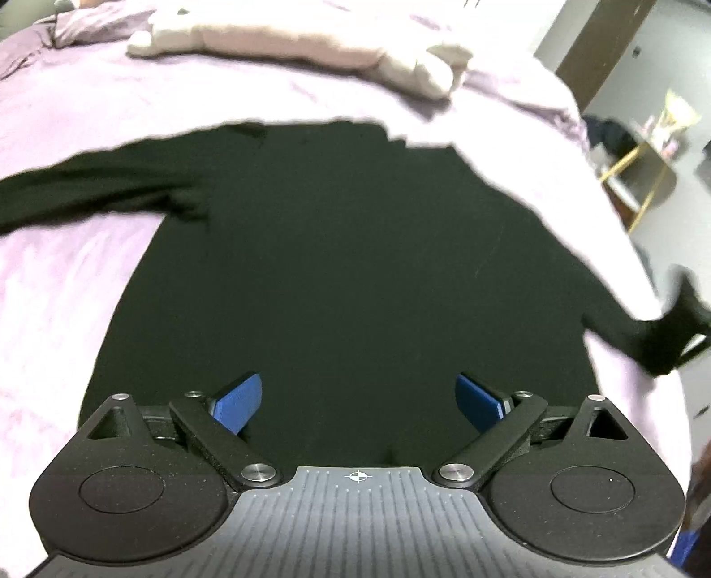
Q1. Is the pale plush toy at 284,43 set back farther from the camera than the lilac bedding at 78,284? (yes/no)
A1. Yes.

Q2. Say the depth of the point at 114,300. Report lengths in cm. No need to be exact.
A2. 20

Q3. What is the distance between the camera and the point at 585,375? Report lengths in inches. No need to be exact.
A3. 11

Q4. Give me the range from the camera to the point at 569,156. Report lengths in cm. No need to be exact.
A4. 71

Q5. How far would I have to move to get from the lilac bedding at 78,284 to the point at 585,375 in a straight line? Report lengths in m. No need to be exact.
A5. 0.48

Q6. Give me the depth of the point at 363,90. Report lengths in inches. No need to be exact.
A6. 20

